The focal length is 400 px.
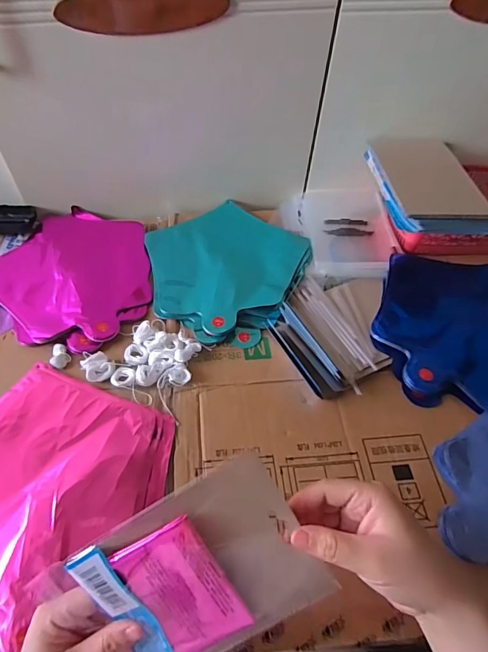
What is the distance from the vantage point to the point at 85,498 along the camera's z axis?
382 mm

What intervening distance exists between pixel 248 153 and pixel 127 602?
628 mm

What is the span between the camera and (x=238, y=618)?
0.282 meters

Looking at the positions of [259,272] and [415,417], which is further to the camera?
[259,272]

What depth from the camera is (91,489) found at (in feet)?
1.271

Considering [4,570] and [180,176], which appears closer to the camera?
[4,570]

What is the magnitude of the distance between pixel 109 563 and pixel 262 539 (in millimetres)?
108

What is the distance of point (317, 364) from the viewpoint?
0.472m

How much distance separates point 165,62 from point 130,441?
21.00 inches

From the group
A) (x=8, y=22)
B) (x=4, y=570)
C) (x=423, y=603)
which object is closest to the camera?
(x=423, y=603)

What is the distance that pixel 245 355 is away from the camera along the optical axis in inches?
19.87

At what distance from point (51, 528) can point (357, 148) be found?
0.668 m

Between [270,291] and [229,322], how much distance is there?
3.09 inches

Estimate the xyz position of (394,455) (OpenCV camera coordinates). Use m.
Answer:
(0.158, 0.138, 0.444)

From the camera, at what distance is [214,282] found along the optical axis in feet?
1.838

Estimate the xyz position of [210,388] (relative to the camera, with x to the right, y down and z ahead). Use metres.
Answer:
(-0.041, 0.071, 0.471)

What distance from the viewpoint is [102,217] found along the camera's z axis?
668 mm

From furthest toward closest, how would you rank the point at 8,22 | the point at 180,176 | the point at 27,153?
the point at 180,176, the point at 27,153, the point at 8,22

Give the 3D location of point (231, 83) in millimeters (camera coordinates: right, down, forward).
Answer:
(-22, -376, 622)

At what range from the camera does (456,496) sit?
1.375ft

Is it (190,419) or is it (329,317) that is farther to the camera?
(329,317)

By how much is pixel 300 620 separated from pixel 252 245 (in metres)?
0.463

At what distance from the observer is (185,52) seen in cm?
58.4
